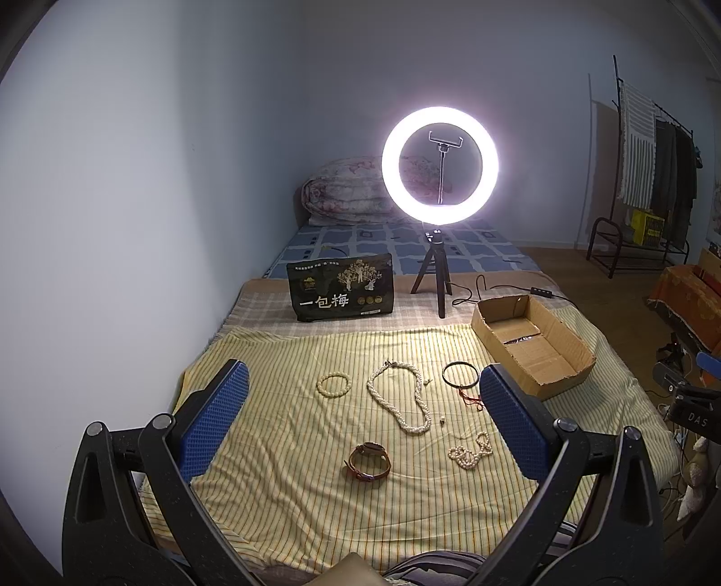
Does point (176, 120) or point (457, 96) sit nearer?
point (176, 120)

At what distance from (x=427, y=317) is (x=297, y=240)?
0.770 m

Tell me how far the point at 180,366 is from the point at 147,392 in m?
0.113

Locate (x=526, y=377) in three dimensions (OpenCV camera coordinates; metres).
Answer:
(0.270, 0.151, 0.379)

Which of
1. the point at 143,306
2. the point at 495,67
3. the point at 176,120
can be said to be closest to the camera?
the point at 143,306

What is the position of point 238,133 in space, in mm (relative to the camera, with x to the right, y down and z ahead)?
(-368, -454, 686)

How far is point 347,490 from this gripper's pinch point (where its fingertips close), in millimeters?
295

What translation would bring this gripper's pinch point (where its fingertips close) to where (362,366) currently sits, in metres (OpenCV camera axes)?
(0.002, 0.119, 0.381)

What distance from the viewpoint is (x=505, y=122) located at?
4.855 feet

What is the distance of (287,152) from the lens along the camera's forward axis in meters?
1.150

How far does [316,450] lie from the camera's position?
358 millimetres

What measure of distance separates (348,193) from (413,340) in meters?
0.935

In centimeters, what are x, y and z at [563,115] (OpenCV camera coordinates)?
(151.2, -127.3, 137.0)

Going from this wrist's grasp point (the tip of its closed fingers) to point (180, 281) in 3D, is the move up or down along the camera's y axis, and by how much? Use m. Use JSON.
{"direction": "up", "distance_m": 0.044}

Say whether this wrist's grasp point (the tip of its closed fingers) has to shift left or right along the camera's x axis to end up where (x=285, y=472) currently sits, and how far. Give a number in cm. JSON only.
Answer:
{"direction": "left", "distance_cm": 10.7}

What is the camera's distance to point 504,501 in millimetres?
251

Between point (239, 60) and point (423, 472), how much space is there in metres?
1.095

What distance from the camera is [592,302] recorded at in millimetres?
1199

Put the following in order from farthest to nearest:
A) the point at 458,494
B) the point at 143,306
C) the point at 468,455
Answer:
the point at 143,306, the point at 468,455, the point at 458,494

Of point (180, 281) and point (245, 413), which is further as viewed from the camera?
point (180, 281)

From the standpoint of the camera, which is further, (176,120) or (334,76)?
(334,76)

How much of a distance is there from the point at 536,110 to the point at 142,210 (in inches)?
87.76

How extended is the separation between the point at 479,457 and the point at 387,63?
1.905 metres

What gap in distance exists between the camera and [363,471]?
1.074ft

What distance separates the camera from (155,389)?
1.215 feet

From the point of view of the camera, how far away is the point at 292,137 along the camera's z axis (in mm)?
1216

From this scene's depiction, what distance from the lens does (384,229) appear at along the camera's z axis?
128.4 cm
